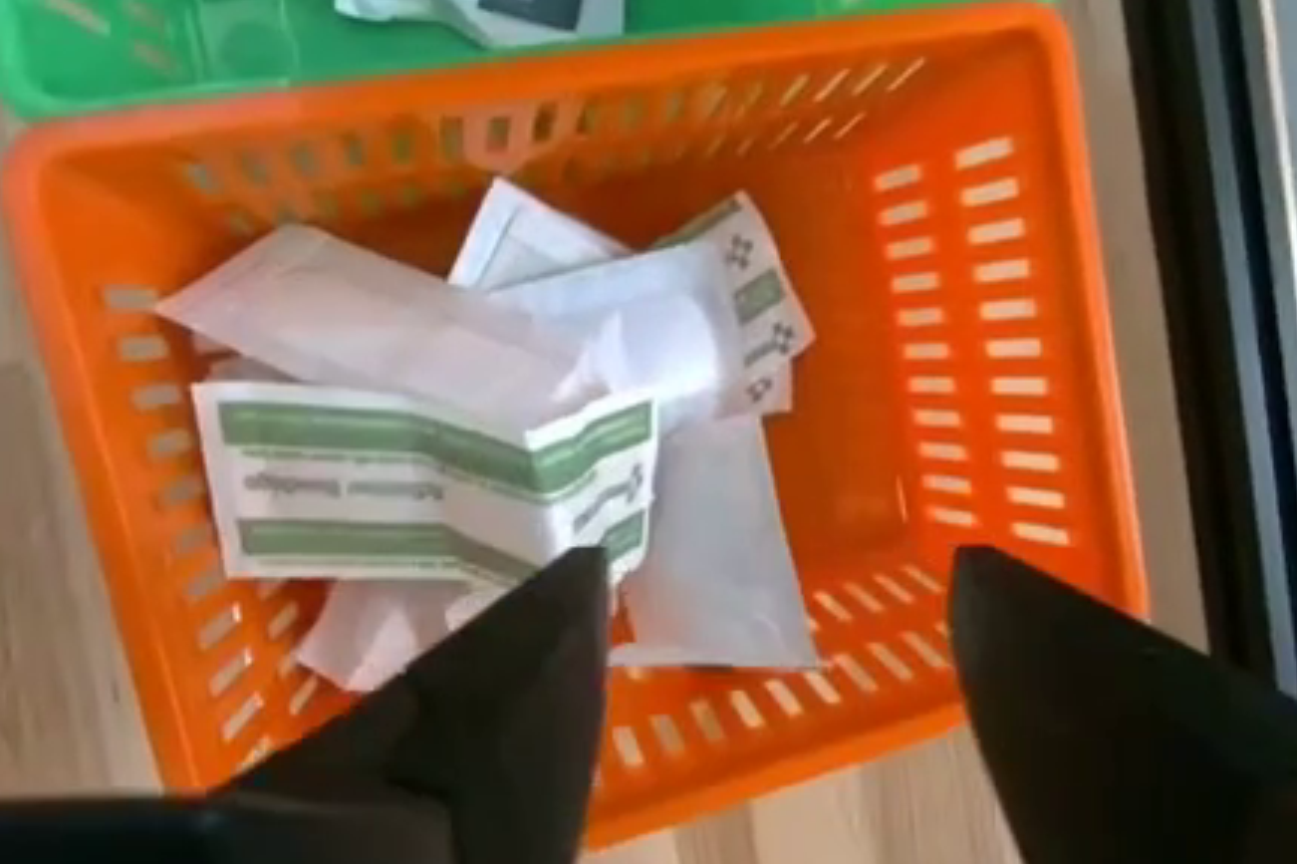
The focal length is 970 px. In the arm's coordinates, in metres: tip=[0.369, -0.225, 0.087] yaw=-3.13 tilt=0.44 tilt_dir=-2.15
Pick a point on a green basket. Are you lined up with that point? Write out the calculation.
Green basket: pixel (118, 28)
Where the gripper would land: (664, 525)
Error right in the picture ≈ -0.087 m
Error up in the picture ≈ 0.078 m
Picture right, in the arm's axes = (cos(yaw), sin(yaw)) = (cos(-3.13), sin(-3.13)) = (-1.000, -0.012)
Picture up, in the arm's axes = (-sin(yaw), cos(yaw)) = (0.012, -1.000)
Move = error right * picture right + error up * picture up = -0.087 * (-1.000, -0.012) + 0.078 * (0.012, -1.000) = (0.088, -0.077) m
Target = tip + move = (0.369, -0.225) + (0.088, -0.077) = (0.457, -0.302) m
Distance to move = sqrt(0.088^2 + (-0.077)^2) = 0.117 m
Lined up (within 0.02 m)? 0.117 >= 0.02, so no
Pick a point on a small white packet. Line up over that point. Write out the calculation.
Small white packet: pixel (321, 309)
Where the gripper would land: (664, 525)
Error right in the picture ≈ -0.058 m
Error up in the picture ≈ 0.036 m
Picture right, in the arm's axes = (cos(yaw), sin(yaw)) = (cos(-3.13), sin(-3.13)) = (-1.000, -0.012)
Picture up, in the arm's axes = (-sin(yaw), cos(yaw)) = (0.012, -1.000)
Move = error right * picture right + error up * picture up = -0.058 * (-1.000, -0.012) + 0.036 * (0.012, -1.000) = (0.058, -0.035) m
Target = tip + move = (0.369, -0.225) + (0.058, -0.035) = (0.427, -0.260) m
Distance to move = sqrt(0.058^2 + (-0.035)^2) = 0.068 m
Lined up already (within 0.02 m)? 0.068 >= 0.02, so no
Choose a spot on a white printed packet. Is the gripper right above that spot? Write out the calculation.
White printed packet: pixel (375, 488)
Where the gripper would land: (664, 525)
Error right in the picture ≈ -0.049 m
Error up in the picture ≈ 0.008 m
Picture right, in the arm's axes = (cos(yaw), sin(yaw)) = (cos(-3.13), sin(-3.13)) = (-1.000, -0.012)
Picture up, in the arm's axes = (-sin(yaw), cos(yaw)) = (0.012, -1.000)
Move = error right * picture right + error up * picture up = -0.049 * (-1.000, -0.012) + 0.008 * (0.012, -1.000) = (0.049, -0.007) m
Target = tip + move = (0.369, -0.225) + (0.049, -0.007) = (0.418, -0.232) m
Distance to move = sqrt(0.049^2 + (-0.007)^2) = 0.049 m
Lined up (within 0.02 m)? 0.049 >= 0.02, so no
